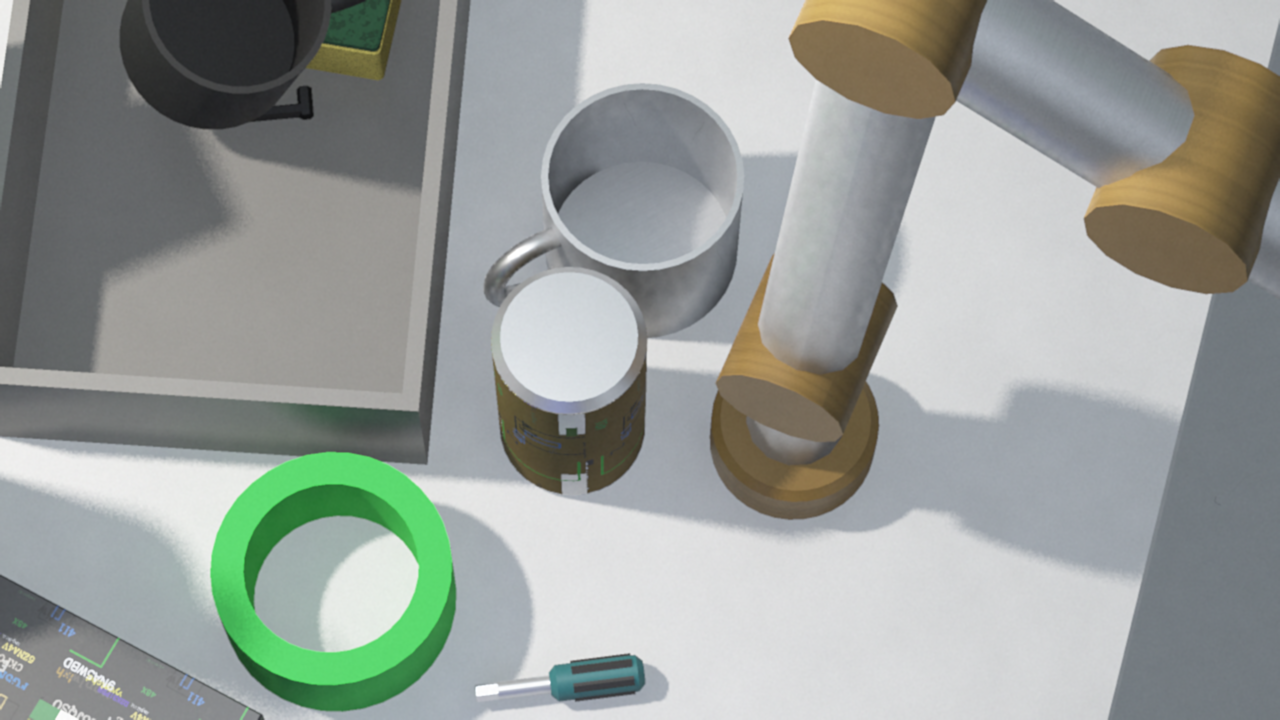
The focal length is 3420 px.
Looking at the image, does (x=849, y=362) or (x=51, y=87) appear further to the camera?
(x=51, y=87)

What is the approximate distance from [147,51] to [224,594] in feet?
0.784

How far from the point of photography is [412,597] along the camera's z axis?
147.6 centimetres

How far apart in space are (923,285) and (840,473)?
116 millimetres

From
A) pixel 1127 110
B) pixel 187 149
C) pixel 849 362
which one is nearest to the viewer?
pixel 1127 110

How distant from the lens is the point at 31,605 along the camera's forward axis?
1.460m

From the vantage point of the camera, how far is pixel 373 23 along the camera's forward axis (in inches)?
62.04

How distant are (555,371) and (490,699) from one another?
0.532ft

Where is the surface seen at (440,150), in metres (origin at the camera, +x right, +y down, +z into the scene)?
(-0.089, -0.093, 1.518)

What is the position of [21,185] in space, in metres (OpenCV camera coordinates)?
(-0.281, -0.079, 1.550)

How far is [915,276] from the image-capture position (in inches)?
62.19

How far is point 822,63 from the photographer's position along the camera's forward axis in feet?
3.602

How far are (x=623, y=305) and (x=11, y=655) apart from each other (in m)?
0.300

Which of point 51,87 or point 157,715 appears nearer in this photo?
point 157,715

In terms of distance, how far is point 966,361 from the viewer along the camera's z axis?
5.136 feet

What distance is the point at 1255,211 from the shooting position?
3.645ft

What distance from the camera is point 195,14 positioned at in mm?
1558
